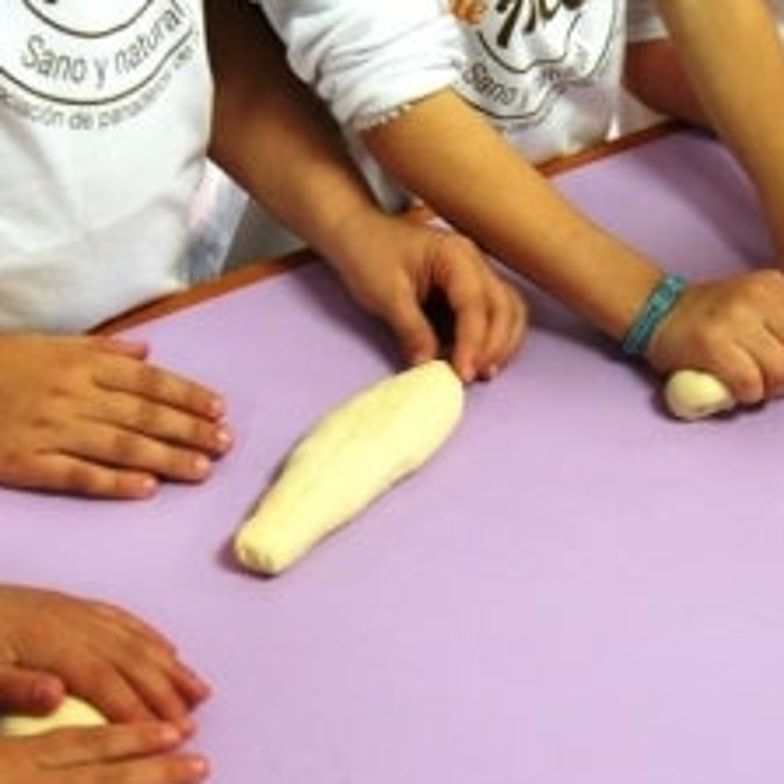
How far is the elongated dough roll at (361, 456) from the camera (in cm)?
66.4
